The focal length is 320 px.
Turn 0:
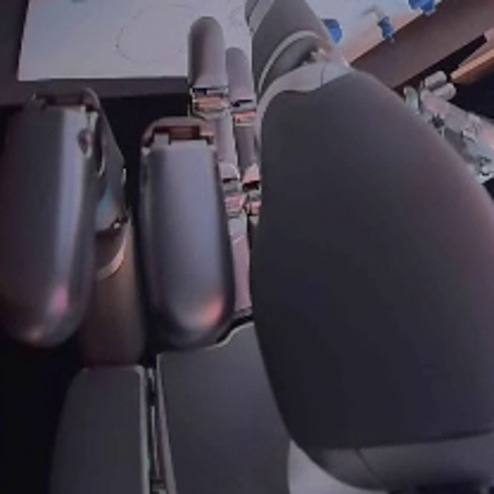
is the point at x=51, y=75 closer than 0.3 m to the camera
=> yes
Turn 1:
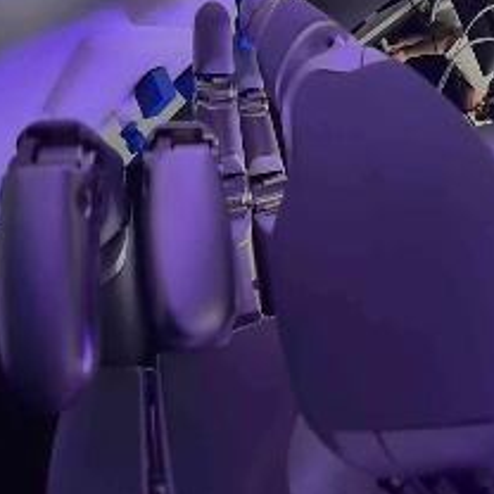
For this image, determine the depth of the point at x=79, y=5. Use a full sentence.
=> Seen from the camera, the point at x=79, y=5 lies at a depth of 0.10 m.
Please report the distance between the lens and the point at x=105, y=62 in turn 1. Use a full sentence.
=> The camera sees the point at x=105, y=62 in turn 1 at a depth of 0.14 m.
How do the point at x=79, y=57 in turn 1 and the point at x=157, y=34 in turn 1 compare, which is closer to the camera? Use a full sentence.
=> Weighing the point at x=79, y=57 in turn 1 against the point at x=157, y=34 in turn 1 for camera distance, the nearer is the point at x=79, y=57 in turn 1.
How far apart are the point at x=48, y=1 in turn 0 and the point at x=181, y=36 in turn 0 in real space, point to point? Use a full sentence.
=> The point at x=48, y=1 in turn 0 and the point at x=181, y=36 in turn 0 sit about 0.10 m from each other.
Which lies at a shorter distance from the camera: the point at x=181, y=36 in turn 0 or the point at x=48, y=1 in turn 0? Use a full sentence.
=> Of the point at x=181, y=36 in turn 0 and the point at x=48, y=1 in turn 0, the lower depth value goes to the point at x=48, y=1 in turn 0.
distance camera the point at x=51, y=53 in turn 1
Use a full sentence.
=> From the look of it, the point at x=51, y=53 in turn 1 is 0.11 m from the camera.
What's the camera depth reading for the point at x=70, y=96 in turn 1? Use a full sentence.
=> The distance between the lens and the point at x=70, y=96 in turn 1 is 0.14 m.
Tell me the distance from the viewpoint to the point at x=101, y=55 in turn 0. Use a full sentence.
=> The depth of the point at x=101, y=55 in turn 0 is 0.20 m.
